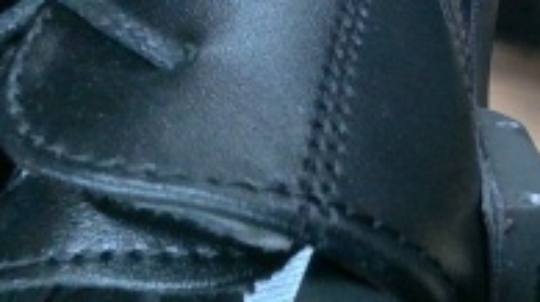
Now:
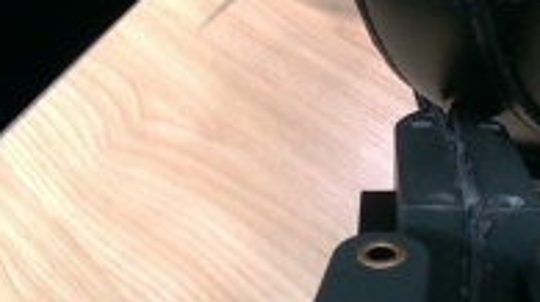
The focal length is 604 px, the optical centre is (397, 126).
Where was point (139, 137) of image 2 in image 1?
hidden
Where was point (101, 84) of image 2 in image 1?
hidden
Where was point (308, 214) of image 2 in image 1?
hidden
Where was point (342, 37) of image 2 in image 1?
out of view
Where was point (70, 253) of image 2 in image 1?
hidden
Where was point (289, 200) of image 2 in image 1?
hidden
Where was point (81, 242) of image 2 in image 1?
hidden
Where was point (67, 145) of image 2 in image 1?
hidden
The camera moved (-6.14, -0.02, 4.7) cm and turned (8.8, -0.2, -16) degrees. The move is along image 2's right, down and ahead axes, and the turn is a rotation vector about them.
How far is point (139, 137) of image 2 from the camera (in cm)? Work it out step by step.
In image 1: hidden, so can't triangulate
Estimated depth ≈ 35.1 cm
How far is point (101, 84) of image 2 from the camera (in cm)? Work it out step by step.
In image 1: hidden, so can't triangulate
Estimated depth ≈ 39.0 cm
